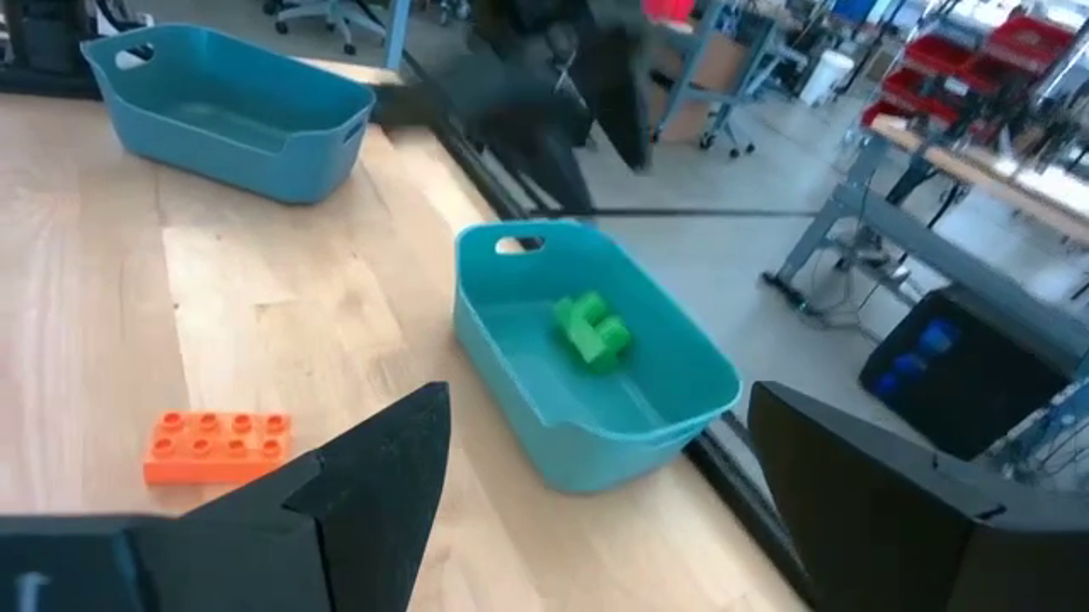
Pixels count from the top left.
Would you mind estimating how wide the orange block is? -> 1.3 inches
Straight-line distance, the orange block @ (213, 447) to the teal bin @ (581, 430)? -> 7.3 inches
